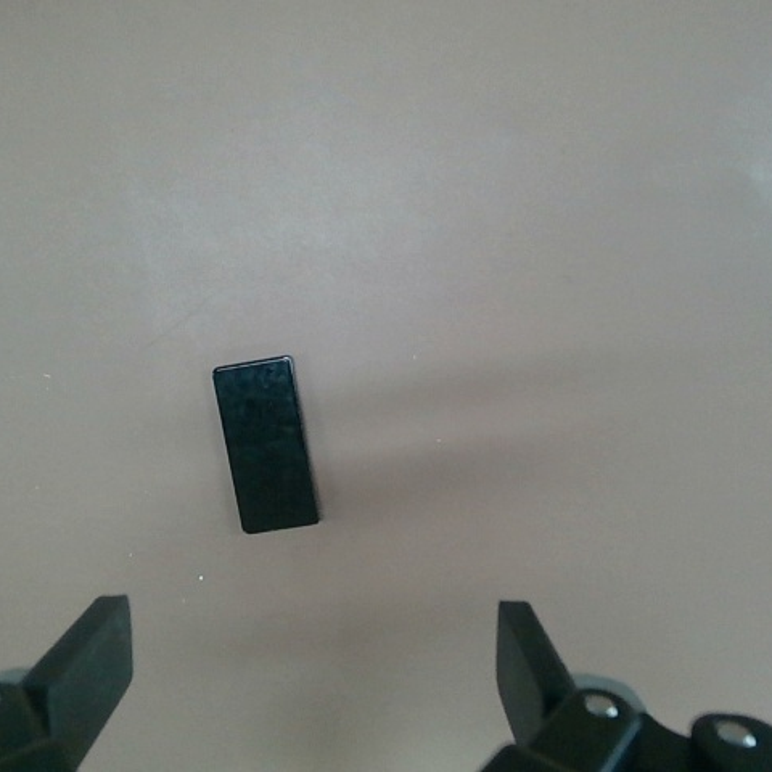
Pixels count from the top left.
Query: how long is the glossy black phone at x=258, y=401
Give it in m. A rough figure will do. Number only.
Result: 0.16
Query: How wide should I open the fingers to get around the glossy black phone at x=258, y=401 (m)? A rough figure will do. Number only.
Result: 0.07
